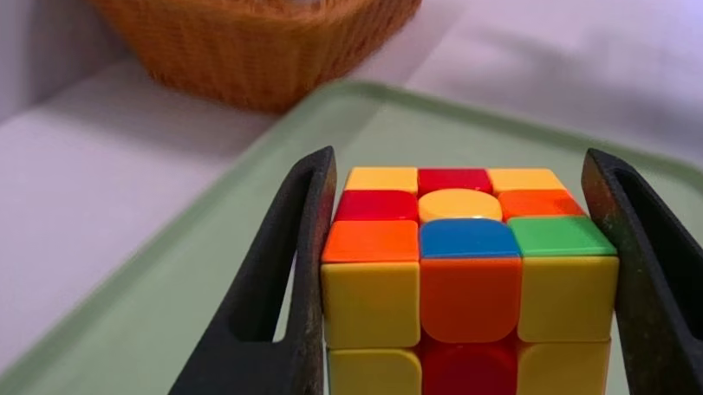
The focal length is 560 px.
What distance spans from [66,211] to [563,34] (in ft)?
1.322

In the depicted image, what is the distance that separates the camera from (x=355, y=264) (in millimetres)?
97

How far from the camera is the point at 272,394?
0.232ft

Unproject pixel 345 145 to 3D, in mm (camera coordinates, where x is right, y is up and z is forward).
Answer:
(-3, 32, 343)

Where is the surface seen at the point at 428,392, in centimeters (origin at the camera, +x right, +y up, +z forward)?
(1.5, -3.7, 10.6)

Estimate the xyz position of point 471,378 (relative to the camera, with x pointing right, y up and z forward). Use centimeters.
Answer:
(2.3, -3.4, 10.4)

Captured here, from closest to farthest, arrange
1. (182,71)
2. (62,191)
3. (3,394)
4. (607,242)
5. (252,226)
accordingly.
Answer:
(607,242), (3,394), (252,226), (62,191), (182,71)

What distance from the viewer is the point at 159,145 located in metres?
0.358

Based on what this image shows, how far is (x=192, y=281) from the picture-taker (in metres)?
0.266

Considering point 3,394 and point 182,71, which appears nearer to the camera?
point 3,394

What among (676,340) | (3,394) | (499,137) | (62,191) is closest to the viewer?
(676,340)

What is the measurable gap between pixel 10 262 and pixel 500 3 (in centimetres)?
44.9

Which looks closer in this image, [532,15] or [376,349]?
[376,349]

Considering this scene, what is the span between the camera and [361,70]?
16.70 inches

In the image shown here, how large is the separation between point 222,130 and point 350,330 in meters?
0.287

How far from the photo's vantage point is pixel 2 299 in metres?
0.264

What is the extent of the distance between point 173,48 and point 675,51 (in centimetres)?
40.1

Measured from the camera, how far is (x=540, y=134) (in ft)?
1.113

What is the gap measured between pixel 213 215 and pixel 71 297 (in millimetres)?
73

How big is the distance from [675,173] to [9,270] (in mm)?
354

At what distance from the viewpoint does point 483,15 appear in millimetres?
504

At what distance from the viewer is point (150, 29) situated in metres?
0.352
